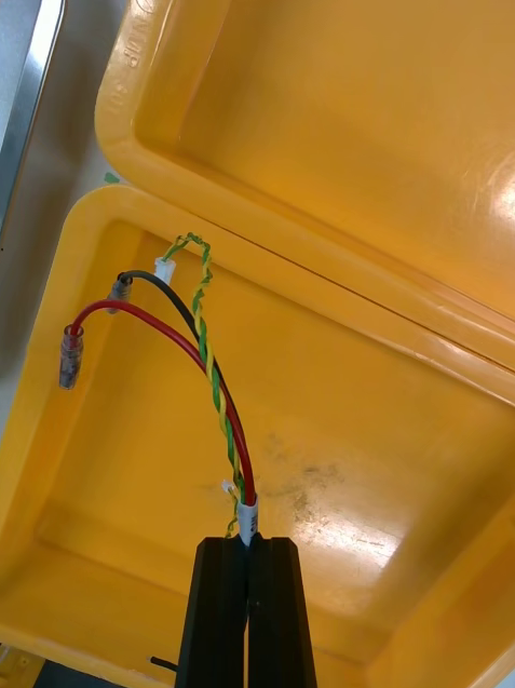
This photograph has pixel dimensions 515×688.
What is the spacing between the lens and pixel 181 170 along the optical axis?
17.3cm

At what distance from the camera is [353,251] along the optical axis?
0.187 m

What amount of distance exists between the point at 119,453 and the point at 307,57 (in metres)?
0.266

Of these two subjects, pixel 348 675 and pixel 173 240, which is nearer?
pixel 173 240

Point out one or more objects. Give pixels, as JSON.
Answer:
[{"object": "cables", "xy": [209, 365]}]

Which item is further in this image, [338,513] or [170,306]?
[338,513]

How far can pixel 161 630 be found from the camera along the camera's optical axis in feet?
1.032

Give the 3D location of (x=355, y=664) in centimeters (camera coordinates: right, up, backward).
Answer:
(8.3, -27.3, -36.0)

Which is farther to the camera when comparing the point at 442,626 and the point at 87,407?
the point at 442,626

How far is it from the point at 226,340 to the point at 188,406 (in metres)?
0.053

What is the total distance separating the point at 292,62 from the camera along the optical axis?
0.215 m

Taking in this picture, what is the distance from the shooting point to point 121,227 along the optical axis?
19.3cm

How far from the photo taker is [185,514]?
1.026 feet

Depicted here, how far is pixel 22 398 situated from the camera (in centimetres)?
21.3

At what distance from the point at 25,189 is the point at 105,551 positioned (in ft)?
0.871

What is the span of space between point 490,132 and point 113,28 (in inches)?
7.97

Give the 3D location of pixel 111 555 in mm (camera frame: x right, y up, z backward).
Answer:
(-114, -165, -328)

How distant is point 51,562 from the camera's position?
1.042 ft
